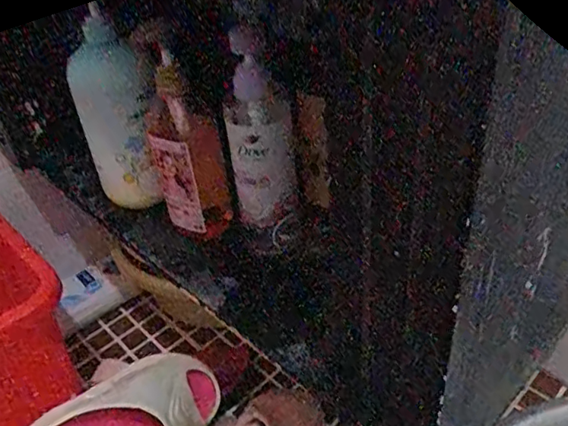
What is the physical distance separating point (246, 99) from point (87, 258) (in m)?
0.584

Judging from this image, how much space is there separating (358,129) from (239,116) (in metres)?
0.139

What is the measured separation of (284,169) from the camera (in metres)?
0.554

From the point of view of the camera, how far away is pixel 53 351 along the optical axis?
939 mm

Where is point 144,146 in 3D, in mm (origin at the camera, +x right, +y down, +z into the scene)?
(-157, -75, 625)

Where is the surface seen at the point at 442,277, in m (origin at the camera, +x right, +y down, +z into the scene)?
(0.212, 0.086, 0.742)

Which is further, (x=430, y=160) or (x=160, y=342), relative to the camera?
(x=160, y=342)

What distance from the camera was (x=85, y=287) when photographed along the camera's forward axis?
3.420ft

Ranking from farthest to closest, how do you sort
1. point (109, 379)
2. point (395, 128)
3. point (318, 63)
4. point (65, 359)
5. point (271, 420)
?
point (65, 359) → point (271, 420) → point (109, 379) → point (395, 128) → point (318, 63)

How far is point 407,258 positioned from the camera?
73.3cm

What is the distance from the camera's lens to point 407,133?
640mm

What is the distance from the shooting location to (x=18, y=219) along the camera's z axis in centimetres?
73.7

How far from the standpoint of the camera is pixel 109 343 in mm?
1015

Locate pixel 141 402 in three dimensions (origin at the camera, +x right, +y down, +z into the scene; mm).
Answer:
(-170, 226, 663)

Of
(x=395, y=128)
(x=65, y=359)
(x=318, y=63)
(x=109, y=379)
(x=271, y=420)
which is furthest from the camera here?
(x=65, y=359)

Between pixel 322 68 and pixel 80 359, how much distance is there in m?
0.757

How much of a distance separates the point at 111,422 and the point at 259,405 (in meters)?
0.208

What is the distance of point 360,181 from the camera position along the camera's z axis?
25.69 inches

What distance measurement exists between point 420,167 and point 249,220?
0.231 meters

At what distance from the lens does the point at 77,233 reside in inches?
34.32

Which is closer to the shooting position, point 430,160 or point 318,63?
point 318,63

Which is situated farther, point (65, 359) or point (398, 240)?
point (65, 359)

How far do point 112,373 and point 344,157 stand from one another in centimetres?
40.0
